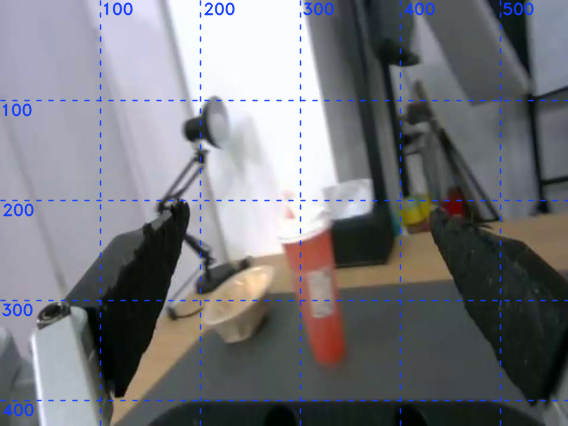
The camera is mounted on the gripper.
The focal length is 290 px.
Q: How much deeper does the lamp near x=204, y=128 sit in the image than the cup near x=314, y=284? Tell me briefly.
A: Around 40.1 cm, I think.
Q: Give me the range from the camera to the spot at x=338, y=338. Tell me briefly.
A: Somewhere near 47.2 cm.
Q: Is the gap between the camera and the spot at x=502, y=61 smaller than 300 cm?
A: yes
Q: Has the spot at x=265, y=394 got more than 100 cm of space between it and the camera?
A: no
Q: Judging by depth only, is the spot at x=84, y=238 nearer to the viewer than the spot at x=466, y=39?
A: yes
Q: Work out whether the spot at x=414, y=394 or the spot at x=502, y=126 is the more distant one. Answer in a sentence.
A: The spot at x=502, y=126 is more distant.
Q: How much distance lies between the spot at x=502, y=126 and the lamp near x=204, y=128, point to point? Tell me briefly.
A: approx 274.6 cm
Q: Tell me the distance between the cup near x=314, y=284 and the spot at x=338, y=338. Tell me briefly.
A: Just about 8.7 cm.
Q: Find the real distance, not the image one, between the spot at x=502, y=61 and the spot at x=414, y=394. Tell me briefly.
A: Around 154.6 cm, point to point.
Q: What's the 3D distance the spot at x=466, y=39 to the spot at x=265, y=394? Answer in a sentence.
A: I'd say 166.0 cm.
